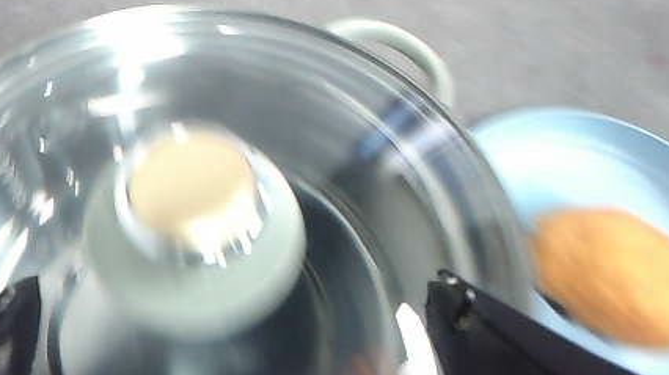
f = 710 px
**Answer right or left: where is the plate located at 556,159 relative to the lid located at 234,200 in the photo?**
right

**The plate located at 556,159 is fixed in place. Closer to the camera or farther from it: which way does the lid have to go to reach it?**
farther

